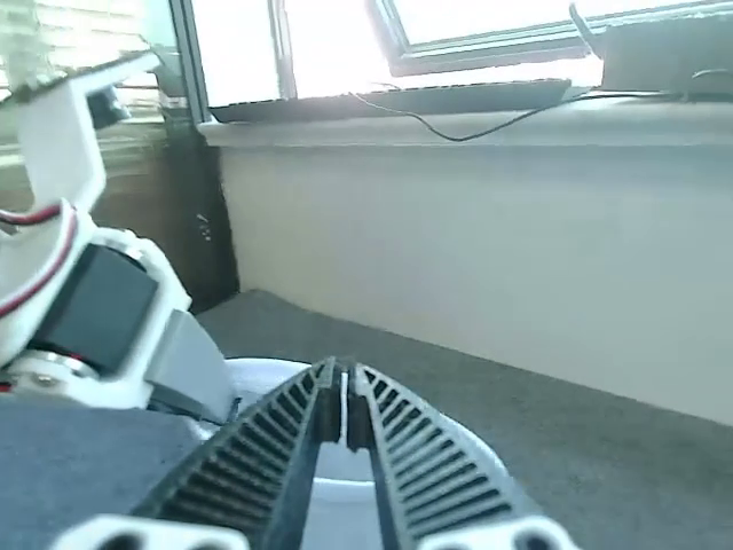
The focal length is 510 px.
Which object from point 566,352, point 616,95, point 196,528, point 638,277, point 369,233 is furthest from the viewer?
point 369,233

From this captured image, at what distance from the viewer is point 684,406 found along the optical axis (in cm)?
47.5

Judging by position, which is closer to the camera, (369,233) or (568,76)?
(568,76)

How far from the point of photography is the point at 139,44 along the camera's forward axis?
0.698 m

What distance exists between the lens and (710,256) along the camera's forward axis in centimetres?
42.0

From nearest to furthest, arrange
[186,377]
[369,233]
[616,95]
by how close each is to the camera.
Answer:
1. [186,377]
2. [616,95]
3. [369,233]

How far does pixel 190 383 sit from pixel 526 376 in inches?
16.57

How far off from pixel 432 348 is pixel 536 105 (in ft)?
0.990

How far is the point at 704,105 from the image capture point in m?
0.362

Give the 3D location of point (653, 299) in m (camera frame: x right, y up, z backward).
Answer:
(0.241, -0.021, -0.458)

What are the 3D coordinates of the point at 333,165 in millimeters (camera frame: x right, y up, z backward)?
(-56, 134, -627)

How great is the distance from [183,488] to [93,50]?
73.8 cm

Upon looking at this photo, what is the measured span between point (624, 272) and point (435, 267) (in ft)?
0.653

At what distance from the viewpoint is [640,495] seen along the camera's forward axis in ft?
1.267

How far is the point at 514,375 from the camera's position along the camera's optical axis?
55.1 centimetres

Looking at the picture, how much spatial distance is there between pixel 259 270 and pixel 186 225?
128mm

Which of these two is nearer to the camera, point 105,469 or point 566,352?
point 105,469

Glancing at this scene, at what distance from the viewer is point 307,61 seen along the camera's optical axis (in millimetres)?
869

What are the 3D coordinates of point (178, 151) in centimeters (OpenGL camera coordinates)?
(-29.5, 18.1, -75.6)

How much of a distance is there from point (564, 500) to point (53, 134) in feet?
1.285

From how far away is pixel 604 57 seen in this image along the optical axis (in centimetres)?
40.9

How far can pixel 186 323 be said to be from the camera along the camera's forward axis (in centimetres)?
19.7

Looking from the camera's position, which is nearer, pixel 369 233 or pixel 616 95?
pixel 616 95
